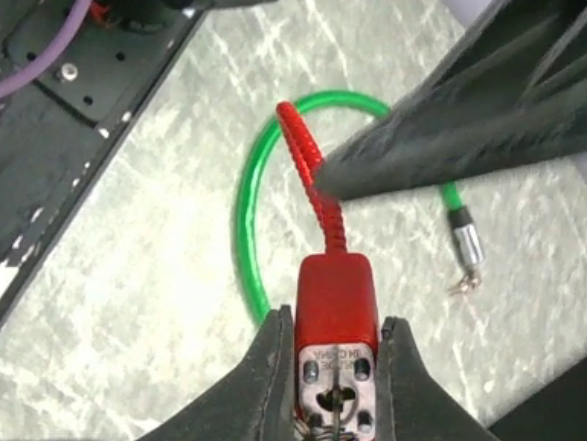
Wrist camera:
[request] Which lies at the greater depth: the point at 165,235 or the point at 491,139?
[reply] point at 165,235
[request] Please estimate how far the point at 246,156 lies from the point at 240,418. (Unit: cm) Number only.
[reply] 44.3
[request] What's farther from the viewpoint: the point at 240,418 or the point at 333,185?
[reply] point at 333,185
[request] is the point at 246,156 behind the point at 109,238 depth-wise
[reply] yes
[request] I'm wondering how far the point at 333,185 is from the point at 491,139. (Unit: cm) Number only.
[reply] 3.0
[request] Give the depth of the point at 211,400 relative to the camera. (Unit: cm) Number only.
[reply] 9.6
